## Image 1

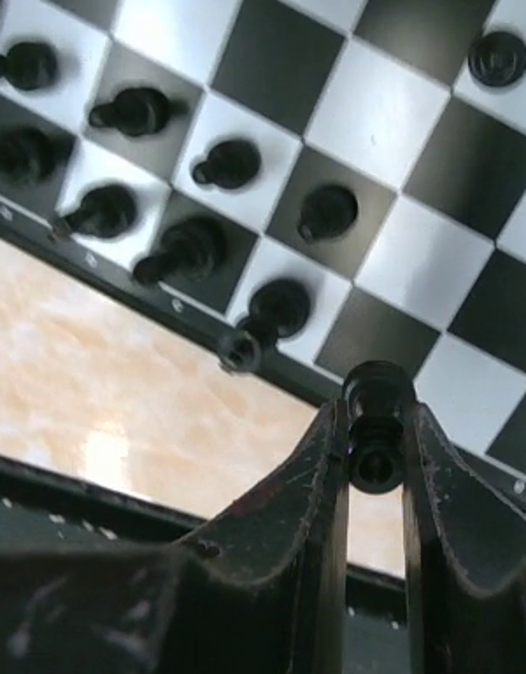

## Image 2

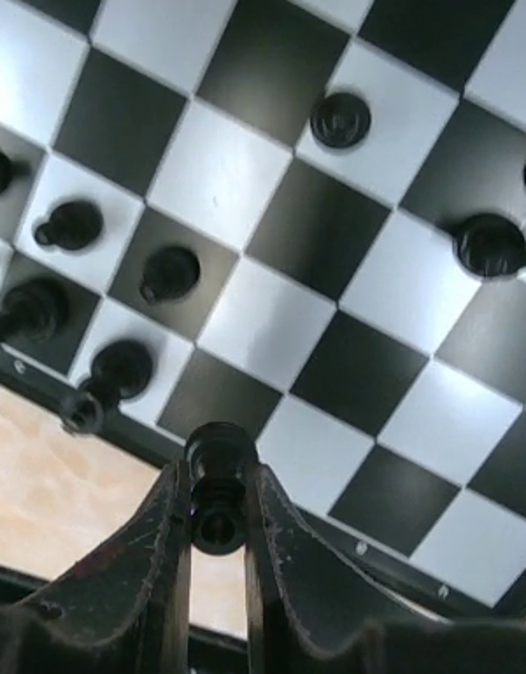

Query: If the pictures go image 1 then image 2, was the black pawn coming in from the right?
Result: Yes.
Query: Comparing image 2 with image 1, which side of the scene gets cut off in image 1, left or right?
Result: Right.
